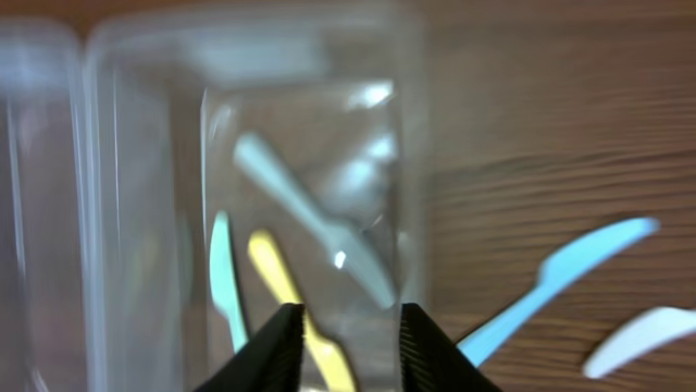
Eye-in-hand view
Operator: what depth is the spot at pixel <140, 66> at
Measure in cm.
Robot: 25.3cm
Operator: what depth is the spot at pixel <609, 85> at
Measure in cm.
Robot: 24.2cm
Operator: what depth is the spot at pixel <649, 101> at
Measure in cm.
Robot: 23.9cm
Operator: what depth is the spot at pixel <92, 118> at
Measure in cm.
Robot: 30.6cm
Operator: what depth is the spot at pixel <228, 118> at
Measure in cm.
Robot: 28.2cm
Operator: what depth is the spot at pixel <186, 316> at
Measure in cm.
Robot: 30.1cm
